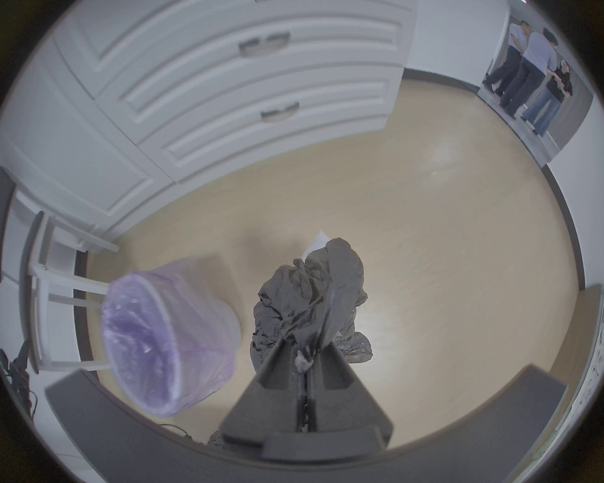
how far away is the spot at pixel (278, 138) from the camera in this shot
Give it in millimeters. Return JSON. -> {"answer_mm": 465}
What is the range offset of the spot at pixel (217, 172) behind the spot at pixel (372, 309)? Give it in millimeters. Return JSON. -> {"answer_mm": 145}
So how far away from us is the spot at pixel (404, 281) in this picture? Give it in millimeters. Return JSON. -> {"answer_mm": 367}
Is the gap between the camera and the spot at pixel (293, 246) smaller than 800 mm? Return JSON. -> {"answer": true}
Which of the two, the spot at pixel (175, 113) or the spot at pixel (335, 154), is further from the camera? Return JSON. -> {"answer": "spot at pixel (335, 154)"}
